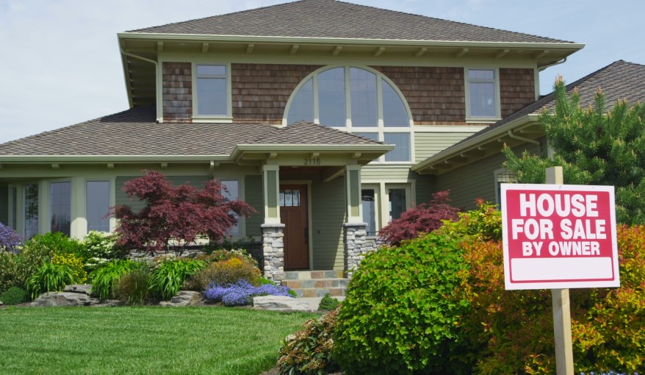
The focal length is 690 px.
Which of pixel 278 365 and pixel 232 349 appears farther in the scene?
pixel 232 349

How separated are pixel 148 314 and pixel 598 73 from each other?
39.4 ft

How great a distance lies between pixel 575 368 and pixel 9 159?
14.6 meters

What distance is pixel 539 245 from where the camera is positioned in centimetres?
406

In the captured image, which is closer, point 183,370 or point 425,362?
point 425,362

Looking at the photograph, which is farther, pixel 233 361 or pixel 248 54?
pixel 248 54

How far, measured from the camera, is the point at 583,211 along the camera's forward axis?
4.23 metres

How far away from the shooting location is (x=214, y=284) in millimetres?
13375

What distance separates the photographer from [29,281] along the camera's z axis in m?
14.1

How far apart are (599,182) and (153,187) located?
359 inches

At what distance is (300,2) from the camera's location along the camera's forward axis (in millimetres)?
23078

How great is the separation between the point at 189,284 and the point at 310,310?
280 centimetres

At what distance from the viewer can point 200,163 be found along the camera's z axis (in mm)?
17234

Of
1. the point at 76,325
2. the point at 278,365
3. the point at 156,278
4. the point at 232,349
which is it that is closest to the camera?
the point at 278,365

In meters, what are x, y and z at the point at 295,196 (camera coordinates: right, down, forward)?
(-0.72, 0.25, 18.61)

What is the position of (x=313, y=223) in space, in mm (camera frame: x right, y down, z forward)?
(-247, 978, 18547)

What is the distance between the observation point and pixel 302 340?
656 cm

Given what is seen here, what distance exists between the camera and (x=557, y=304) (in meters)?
4.13

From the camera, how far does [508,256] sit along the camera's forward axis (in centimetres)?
398

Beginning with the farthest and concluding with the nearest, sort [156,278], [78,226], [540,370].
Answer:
[78,226] > [156,278] > [540,370]

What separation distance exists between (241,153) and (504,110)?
8707mm

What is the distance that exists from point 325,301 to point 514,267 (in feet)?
28.1

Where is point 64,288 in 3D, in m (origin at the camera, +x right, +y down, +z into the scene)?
(-5.27, 2.06, 14.08)
